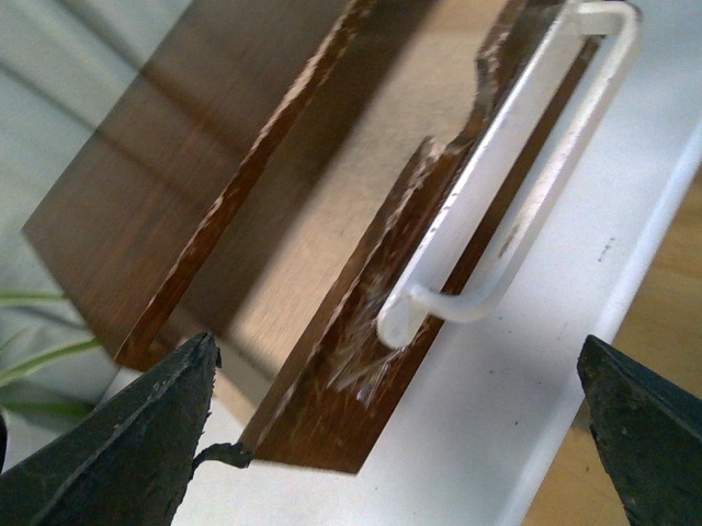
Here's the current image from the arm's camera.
The camera's distance to the spot at (554, 351) is greater than its distance to the spot at (100, 486) by 236 millimetres.
Measured from the camera, the closer of the spot at (421, 172) and the spot at (631, 191) is the spot at (421, 172).
The distance of the spot at (421, 172) from the spot at (411, 449) is about 220 millimetres.
The camera's distance to the spot at (484, 73) comes out to 195 millimetres.
The spot at (630, 238) lies at roughly 307 millimetres from the camera.
The distance from the camera to the spot at (411, 449) is 316 millimetres.
